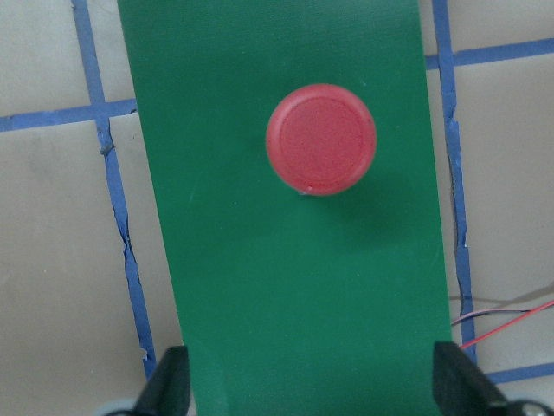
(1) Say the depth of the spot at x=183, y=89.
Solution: roughly 20.5 cm
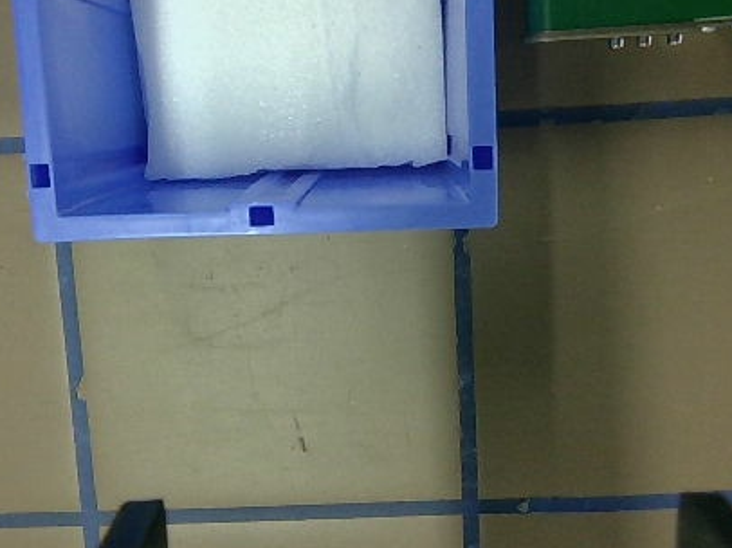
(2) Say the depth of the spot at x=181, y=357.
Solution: roughly 51.4 cm
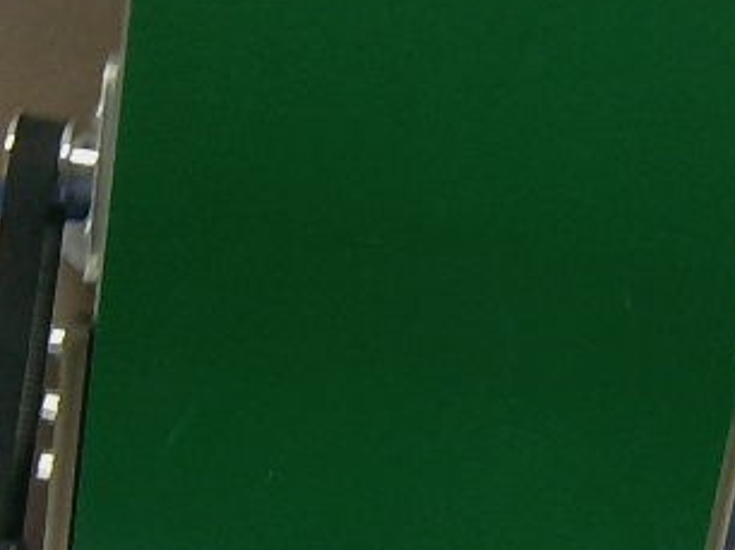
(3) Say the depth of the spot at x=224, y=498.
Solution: roughly 25.4 cm
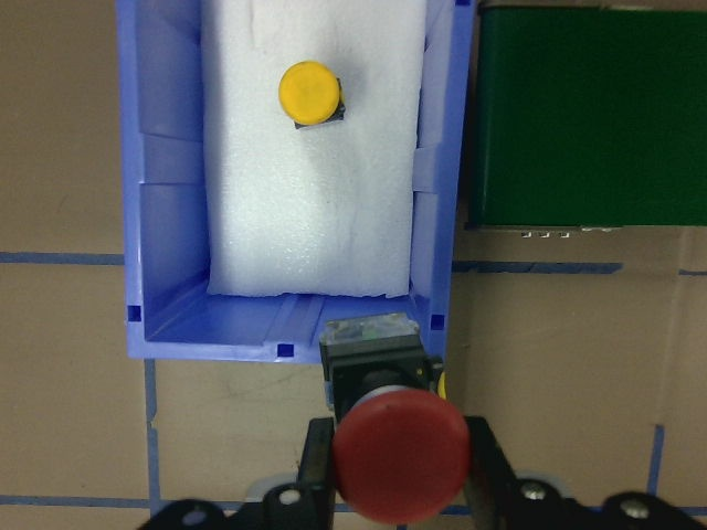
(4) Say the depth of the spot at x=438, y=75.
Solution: roughly 33.0 cm
